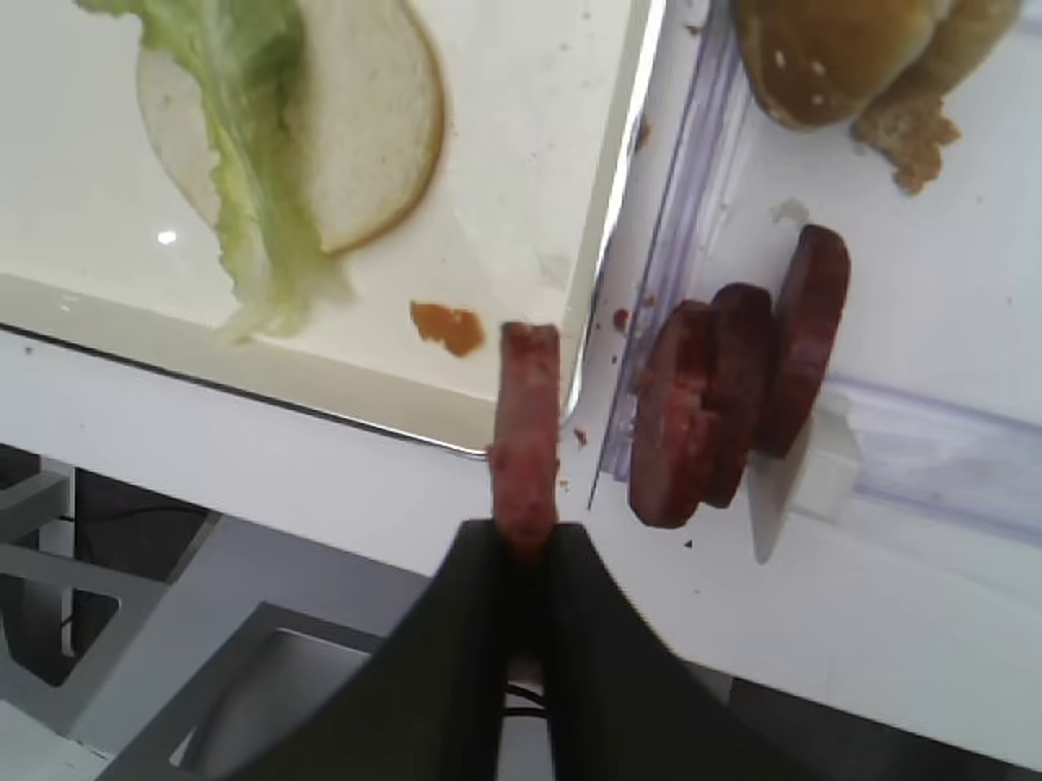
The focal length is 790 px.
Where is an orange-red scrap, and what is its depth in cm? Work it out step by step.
Pixel: (443, 326)
Edges: (413, 323), (483, 337)
Size in the image = sqrt((483 - 413)**2 + (337 - 323)**2) = 71 px
Real size ~ 2.3 cm
Depth = focal length * real size / size in the image = 790 * 2.3 / 71 = 25.6 cm
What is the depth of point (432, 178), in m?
0.242
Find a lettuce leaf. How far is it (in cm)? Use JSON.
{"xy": [245, 148], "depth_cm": 21.3}
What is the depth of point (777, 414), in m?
0.185
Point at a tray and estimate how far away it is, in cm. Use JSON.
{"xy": [608, 197], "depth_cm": 23.3}
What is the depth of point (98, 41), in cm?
25.5
